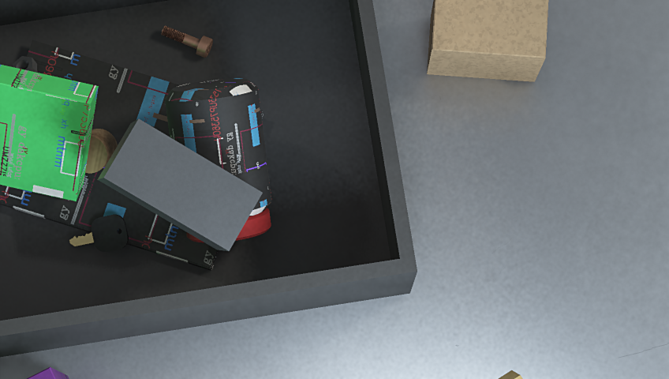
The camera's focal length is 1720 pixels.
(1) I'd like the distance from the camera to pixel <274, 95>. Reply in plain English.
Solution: I'd estimate 1.30m.
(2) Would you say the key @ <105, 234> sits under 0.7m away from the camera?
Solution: No
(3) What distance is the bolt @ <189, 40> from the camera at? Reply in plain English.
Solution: 1.30m, roughly.
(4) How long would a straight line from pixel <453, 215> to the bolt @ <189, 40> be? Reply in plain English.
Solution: Estimated: 0.24m.
